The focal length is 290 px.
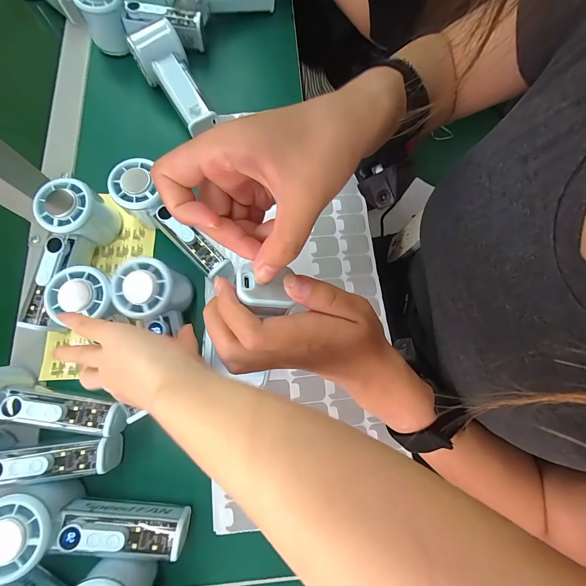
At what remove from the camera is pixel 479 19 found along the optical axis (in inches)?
9.48

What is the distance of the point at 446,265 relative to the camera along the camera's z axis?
241 millimetres

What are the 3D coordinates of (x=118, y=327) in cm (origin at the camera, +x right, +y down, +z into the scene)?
(-12.8, 2.6, 21.3)

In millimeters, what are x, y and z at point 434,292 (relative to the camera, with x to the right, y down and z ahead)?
(129, -1, 266)

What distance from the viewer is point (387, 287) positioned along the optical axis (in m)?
0.424

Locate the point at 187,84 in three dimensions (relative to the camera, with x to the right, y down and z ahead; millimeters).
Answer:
(-130, -257, 359)

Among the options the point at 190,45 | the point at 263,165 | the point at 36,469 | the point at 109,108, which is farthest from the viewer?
the point at 109,108

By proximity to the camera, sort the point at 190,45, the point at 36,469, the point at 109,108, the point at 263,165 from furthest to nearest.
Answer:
the point at 109,108 → the point at 190,45 → the point at 36,469 → the point at 263,165

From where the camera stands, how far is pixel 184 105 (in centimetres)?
35.2

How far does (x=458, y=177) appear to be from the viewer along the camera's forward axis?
23.3 cm

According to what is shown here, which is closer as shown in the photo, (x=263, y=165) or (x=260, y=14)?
(x=263, y=165)

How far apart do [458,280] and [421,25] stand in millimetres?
572

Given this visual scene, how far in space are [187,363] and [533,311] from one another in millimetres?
221

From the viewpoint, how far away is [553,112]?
17.4 centimetres

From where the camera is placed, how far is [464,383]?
0.226 meters

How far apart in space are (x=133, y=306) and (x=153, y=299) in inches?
0.82

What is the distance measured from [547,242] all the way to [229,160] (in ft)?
0.619

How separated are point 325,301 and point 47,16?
669mm

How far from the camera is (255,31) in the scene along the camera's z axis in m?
0.441

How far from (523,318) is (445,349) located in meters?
0.070

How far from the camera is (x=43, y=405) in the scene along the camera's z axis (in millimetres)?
259

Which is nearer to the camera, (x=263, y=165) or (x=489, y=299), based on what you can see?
(x=263, y=165)

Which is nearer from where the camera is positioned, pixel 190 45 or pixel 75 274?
pixel 75 274
